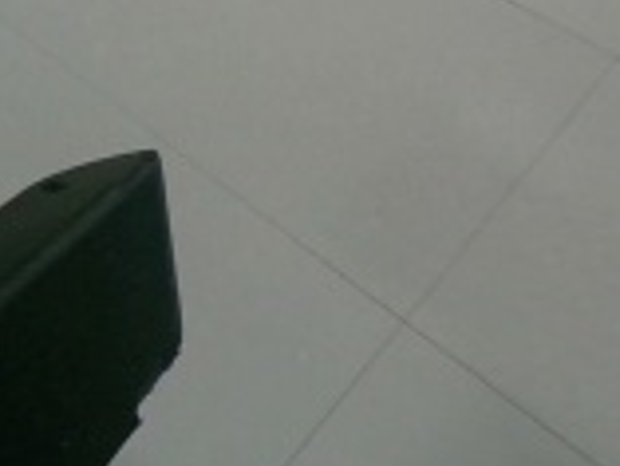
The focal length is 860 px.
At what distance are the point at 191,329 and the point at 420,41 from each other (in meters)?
0.100

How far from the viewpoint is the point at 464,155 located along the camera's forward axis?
0.226 m

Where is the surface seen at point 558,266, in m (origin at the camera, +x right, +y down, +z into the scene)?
(0.060, 0.009, 0.205)

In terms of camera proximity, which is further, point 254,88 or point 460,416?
point 254,88

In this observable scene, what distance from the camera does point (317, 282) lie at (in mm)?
225

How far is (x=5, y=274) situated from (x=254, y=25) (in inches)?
8.08

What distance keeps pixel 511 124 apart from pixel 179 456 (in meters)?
0.115

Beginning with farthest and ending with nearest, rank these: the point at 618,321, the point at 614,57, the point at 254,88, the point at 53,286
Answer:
the point at 254,88
the point at 614,57
the point at 618,321
the point at 53,286

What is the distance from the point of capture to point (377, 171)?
0.233m

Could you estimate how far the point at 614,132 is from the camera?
0.704 ft

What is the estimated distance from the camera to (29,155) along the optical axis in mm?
272

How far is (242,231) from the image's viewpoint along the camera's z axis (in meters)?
0.239

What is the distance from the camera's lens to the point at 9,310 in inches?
2.82

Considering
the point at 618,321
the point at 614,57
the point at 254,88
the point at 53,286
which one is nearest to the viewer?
the point at 53,286

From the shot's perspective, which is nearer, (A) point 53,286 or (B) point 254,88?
(A) point 53,286

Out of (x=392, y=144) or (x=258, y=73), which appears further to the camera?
(x=258, y=73)

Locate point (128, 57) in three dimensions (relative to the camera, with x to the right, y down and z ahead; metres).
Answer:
(-0.054, -0.054, 0.277)

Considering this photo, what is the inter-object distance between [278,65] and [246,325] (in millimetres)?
79

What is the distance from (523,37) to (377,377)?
10.3cm

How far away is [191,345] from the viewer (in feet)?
0.754

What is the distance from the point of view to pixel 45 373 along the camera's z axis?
0.076 m

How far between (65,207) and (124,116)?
189 mm

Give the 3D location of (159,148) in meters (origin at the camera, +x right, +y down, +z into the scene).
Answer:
(-0.041, -0.025, 0.259)
